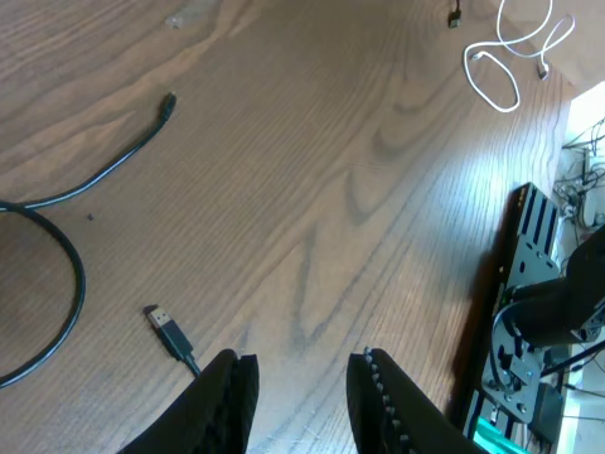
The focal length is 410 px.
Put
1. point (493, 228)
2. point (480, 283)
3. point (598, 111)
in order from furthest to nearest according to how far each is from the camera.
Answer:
point (598, 111) → point (493, 228) → point (480, 283)

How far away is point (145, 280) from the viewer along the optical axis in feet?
0.982

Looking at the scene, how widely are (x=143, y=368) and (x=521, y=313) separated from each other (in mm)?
353

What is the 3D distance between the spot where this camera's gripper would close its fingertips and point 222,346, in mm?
228

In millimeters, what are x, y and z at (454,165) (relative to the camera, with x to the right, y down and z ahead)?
(189, -76, 510)

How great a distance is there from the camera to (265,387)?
0.311 m

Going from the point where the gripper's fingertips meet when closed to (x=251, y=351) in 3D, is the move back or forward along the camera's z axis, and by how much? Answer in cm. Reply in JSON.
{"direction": "forward", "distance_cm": 22.1}

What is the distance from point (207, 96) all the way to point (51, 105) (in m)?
0.127

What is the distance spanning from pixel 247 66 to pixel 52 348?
30.5cm

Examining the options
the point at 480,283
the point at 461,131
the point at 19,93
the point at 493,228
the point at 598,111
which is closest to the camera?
the point at 19,93

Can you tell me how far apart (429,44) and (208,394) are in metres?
0.618

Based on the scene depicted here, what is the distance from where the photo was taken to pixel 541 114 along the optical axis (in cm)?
66.2

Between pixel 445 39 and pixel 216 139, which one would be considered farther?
pixel 445 39

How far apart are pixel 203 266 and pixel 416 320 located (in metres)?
0.212

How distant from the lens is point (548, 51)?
735 mm

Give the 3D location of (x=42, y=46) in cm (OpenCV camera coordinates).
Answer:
(-20.9, -14.5, 32.6)

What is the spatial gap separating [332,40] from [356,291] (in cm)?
30.3

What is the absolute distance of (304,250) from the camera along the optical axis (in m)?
0.369

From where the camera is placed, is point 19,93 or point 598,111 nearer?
point 19,93

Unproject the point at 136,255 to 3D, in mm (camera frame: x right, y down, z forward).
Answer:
(-123, 21, 303)

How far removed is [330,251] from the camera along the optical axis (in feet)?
1.253

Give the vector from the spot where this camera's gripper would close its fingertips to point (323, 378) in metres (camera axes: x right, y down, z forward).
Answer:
(0.018, 0.091, 0.240)

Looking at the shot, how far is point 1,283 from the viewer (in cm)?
25.9

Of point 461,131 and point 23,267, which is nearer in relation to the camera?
point 23,267

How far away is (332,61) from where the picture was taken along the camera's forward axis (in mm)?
475

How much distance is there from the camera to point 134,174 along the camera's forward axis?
1.060 feet

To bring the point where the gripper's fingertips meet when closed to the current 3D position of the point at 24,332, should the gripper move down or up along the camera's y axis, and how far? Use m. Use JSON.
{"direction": "down", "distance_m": 0.032}
